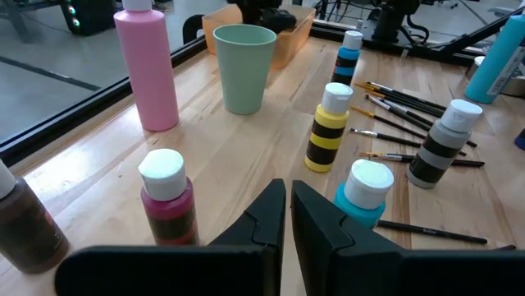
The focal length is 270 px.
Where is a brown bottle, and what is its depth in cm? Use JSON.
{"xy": [34, 242], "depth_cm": 18.9}
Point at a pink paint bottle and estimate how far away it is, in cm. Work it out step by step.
Location: (139, 20)
Opposite edges: (127, 68), (170, 59)
Size in the image = √((170 - 127)² + (68 - 59)²) = 44 px
Actual size ≈ 4.7 cm
Depth = focal length · actual size / size in the image = 270 · 4.7 / 44 = 28.8 cm
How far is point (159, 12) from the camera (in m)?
0.287
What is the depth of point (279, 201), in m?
0.085
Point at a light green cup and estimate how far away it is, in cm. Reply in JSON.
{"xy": [243, 52], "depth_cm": 32.4}
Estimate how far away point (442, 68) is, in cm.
63.2
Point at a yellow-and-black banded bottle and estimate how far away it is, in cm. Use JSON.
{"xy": [330, 119], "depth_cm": 26.9}
